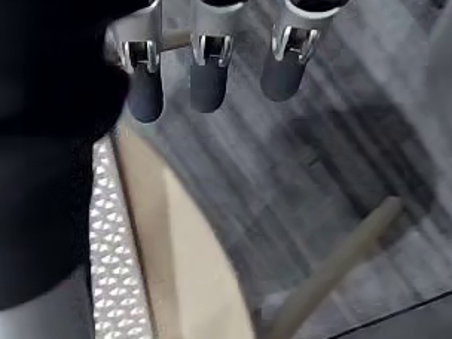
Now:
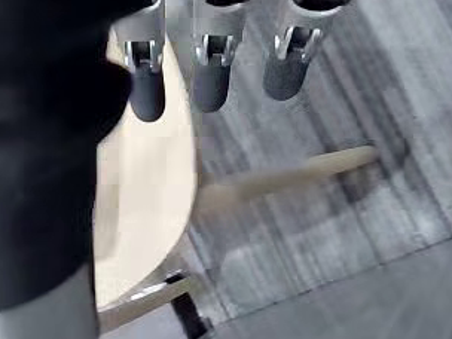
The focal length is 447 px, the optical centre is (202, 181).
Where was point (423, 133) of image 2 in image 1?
[446, 180]
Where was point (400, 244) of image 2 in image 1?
[438, 284]
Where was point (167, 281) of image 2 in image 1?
hidden
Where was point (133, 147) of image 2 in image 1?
[190, 319]
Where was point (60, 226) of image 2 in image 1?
on the gripper
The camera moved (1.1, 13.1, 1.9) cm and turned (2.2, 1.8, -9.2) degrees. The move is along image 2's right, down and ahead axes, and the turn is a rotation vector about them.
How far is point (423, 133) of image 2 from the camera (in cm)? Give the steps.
In image 1: (446, 180)
Lens distortion: small
Without the rotation = (446, 180) rotated by (-2.2, -1.8, 9.2) degrees = (424, 234)
Shift in y = 234 - 133 = 101 px
Pixels from centre = 234 - 181 = 53 px
Depth = (focal length * move down - pixels from centre * move ahead) / shift = (447 * 13.1 - 53 * 1.9) / 101 = (5855.7 - 100.7) / 101 = 5755 / 101 = 57.0 cm
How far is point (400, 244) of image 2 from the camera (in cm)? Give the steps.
In image 1: (438, 284)
Lens distortion: small
Without the rotation = (438, 284) rotated by (-2.2, -1.8, 9.2) degrees = (402, 336)
Shift in y = 336 - 244 = 92 px
Pixels from centre = 336 - 181 = 155 px
Depth = (focal length * move down - pixels from centre * move ahead) / shift = (447 * 13.1 - 155 * 1.9) / 92 = (5855.7 - 294.5) / 92 = 5561.2 / 92 = 60.4 cm
